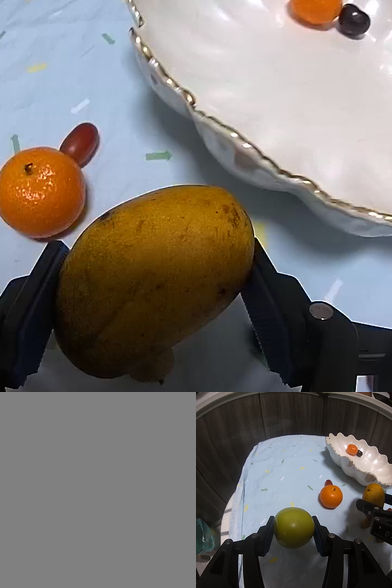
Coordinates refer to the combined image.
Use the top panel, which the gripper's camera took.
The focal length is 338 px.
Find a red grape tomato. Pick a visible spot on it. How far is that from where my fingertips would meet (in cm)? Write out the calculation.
Where the fingertips would meet: at (154, 248), depth ~ 12.9 cm
Red grape tomato: at (81, 140), depth ~ 18.6 cm
Forward = object depth - fingertip depth = 18.6 - 12.9 = 5.7 cm
Right of the fingertips ~ -4.1 cm
Down from the fingertips ~ -4.5 cm
Straight-line distance = sqrt(forward**2 + right**2 + down**2) = sqrt(5.7**2 + (-4.1)**2 + (-4.5)**2) = 8.3 cm
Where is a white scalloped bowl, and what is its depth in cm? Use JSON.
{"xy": [257, 85], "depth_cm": 21.1}
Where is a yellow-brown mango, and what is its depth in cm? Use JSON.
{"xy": [155, 279], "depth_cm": 8.7}
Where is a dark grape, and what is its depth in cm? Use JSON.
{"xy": [352, 19], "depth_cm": 22.9}
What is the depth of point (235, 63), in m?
0.223
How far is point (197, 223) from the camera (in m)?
0.094
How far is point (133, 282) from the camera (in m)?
0.087
